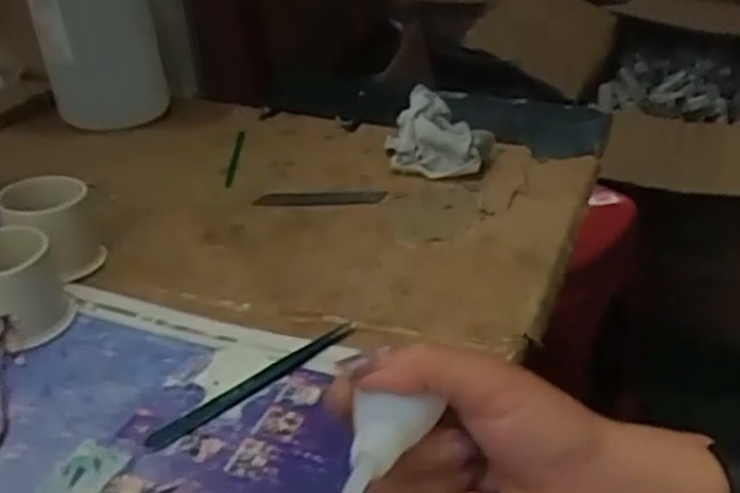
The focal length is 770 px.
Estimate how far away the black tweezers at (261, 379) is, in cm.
41.1
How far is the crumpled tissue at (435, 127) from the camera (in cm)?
64.4
